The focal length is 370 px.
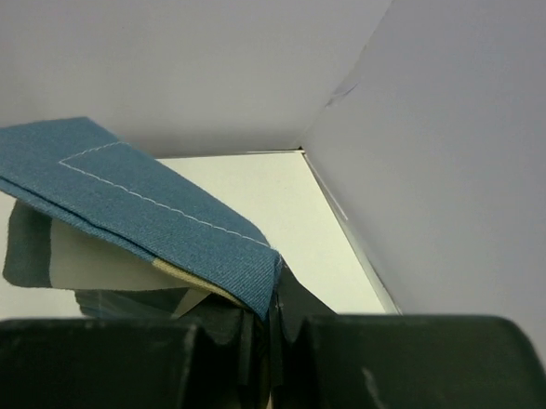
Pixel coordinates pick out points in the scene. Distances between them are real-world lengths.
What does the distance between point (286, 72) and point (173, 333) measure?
2.158 feet

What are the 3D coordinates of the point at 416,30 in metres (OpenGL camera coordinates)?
(0.216, 0.263, -0.557)

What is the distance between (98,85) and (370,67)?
0.45m

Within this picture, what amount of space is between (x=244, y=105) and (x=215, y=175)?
0.14 m

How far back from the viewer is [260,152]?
75.5 cm

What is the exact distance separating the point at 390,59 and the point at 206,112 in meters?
0.32

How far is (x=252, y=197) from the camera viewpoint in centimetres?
66.7

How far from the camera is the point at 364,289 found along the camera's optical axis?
64.5 centimetres

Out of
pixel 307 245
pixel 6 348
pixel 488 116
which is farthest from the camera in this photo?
pixel 307 245

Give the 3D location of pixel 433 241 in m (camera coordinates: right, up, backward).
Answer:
(0.252, -0.058, -0.578)

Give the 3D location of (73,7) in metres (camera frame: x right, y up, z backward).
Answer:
(-0.235, 0.232, -0.423)

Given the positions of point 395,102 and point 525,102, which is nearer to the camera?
point 525,102

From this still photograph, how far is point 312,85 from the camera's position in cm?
70.2

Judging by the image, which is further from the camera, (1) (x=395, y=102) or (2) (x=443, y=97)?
(1) (x=395, y=102)

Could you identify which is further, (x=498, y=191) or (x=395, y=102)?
(x=395, y=102)

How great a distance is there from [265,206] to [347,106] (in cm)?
24.8

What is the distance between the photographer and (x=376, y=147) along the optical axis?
2.146 ft

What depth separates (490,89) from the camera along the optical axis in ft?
1.56

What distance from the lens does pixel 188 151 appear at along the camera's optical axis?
2.375ft

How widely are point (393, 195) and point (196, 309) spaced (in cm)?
59.6

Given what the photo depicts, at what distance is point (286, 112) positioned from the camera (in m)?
0.74

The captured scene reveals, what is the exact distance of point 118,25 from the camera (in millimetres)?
462

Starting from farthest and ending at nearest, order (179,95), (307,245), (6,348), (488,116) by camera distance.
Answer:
1. (307,245)
2. (179,95)
3. (488,116)
4. (6,348)
